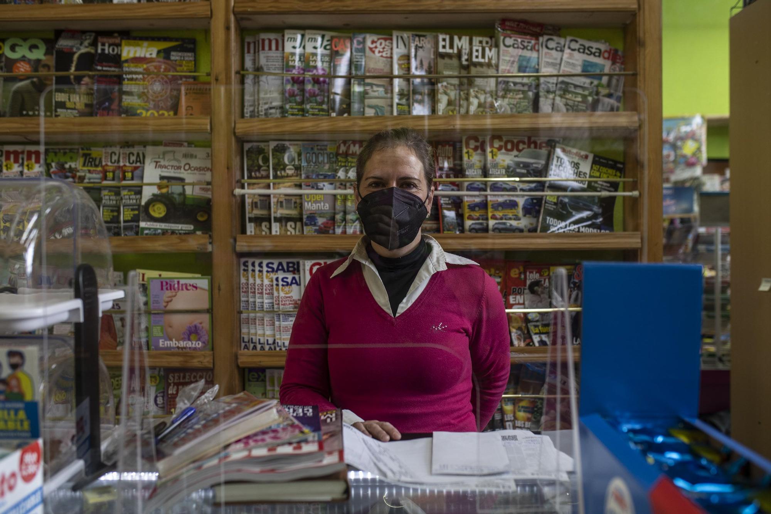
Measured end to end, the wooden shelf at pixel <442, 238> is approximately 1.08 metres.
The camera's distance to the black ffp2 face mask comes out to 1.67 metres.
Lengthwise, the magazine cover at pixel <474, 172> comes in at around 0.26 metres.
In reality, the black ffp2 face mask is 0.15 metres wide.
